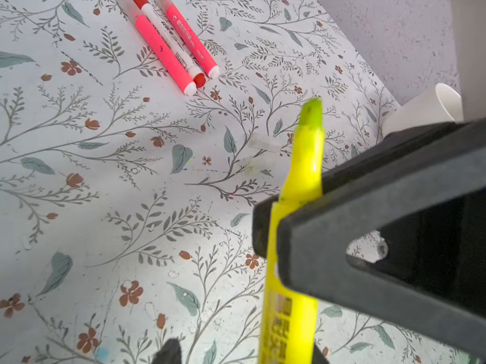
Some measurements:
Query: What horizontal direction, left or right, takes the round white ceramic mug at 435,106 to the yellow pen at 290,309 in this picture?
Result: left
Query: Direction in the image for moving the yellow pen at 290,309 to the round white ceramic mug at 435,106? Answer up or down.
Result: up
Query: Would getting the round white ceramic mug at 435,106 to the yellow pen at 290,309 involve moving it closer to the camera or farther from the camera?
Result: closer
